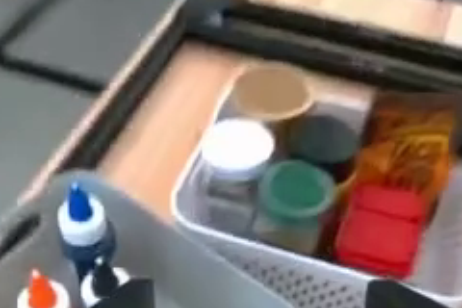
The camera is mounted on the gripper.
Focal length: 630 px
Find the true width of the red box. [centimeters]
~4.5cm
